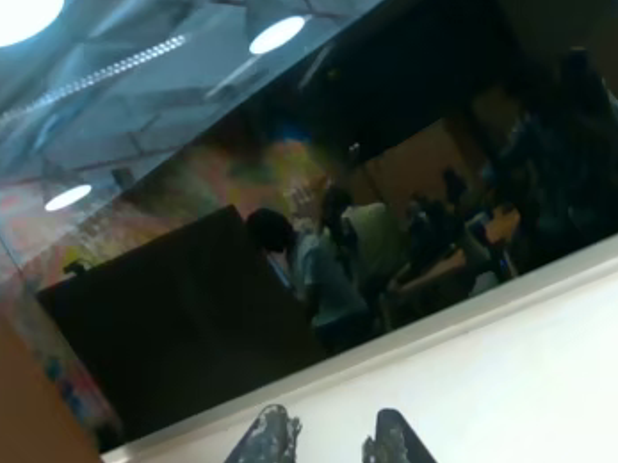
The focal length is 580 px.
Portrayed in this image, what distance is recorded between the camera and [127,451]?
122.0 cm

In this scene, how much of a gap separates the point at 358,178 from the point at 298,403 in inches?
15.38

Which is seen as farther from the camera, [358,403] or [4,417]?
[4,417]

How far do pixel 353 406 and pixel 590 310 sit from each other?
15.50 inches

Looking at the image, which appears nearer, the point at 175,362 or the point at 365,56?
the point at 365,56

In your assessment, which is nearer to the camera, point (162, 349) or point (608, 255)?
point (608, 255)

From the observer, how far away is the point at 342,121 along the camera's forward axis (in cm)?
98.7

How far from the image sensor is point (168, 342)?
46.05 inches

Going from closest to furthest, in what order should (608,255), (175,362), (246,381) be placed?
(608,255) < (246,381) < (175,362)

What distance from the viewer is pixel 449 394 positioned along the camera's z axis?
2.790 ft

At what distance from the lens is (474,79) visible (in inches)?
33.88

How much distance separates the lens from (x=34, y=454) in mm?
1114

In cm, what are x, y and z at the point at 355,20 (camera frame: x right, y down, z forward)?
(8.3, -37.2, 100.9)

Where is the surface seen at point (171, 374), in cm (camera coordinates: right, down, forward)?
(-27.2, 28.6, 117.0)

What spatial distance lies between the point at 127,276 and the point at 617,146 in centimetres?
92.7

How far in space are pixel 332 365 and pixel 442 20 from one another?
0.569m

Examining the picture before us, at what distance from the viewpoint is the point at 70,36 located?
152.0 cm

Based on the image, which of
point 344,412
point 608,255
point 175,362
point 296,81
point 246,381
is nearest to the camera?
point 608,255

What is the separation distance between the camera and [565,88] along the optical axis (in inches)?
31.18

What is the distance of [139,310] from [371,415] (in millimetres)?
539

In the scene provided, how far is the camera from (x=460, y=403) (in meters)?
0.848

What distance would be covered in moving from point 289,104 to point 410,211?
29.3 cm

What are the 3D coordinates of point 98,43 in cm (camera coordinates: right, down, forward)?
(-53.0, -47.7, 147.8)
